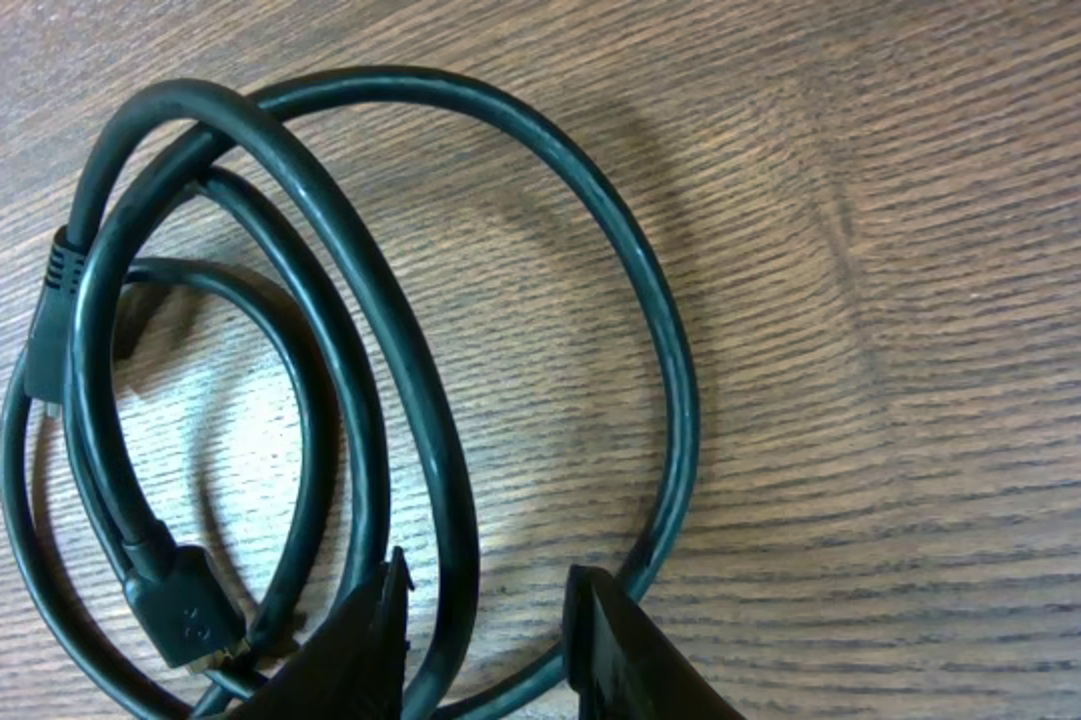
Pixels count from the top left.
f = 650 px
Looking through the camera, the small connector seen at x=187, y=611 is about 12.4 cm away.
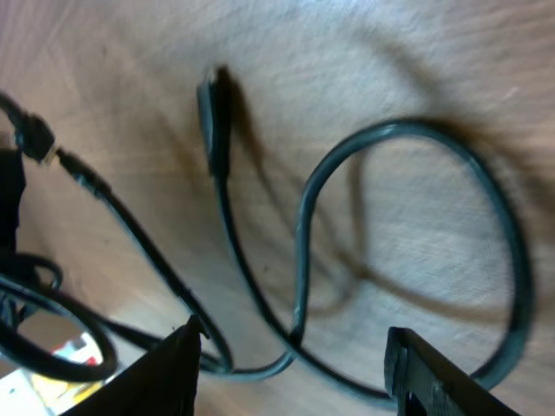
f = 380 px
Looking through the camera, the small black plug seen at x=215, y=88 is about 15.4 cm away.
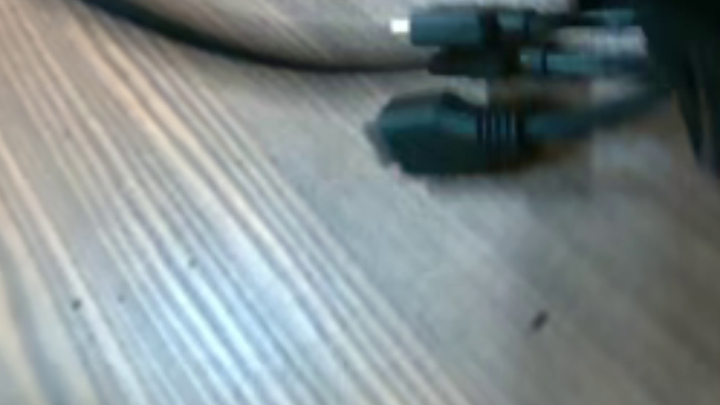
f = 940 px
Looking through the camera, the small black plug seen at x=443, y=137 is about 23.0 cm away.
